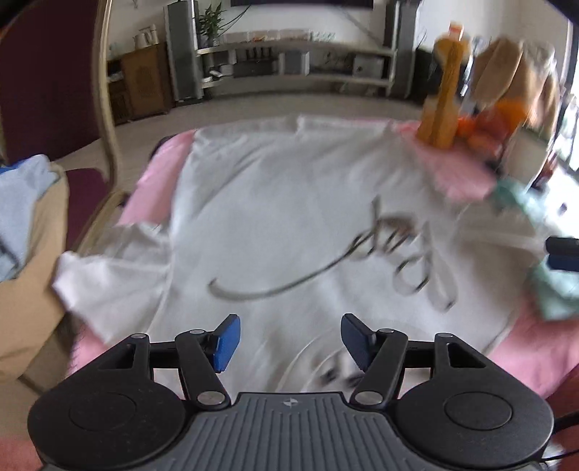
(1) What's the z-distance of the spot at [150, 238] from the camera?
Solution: 32 cm
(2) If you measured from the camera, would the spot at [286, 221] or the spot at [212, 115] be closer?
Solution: the spot at [286, 221]
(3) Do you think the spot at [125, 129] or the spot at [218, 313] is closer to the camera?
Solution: the spot at [218, 313]
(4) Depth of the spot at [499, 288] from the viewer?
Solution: 28 cm
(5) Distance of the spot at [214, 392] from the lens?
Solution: 6 cm
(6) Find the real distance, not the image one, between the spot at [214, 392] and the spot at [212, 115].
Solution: 200 cm
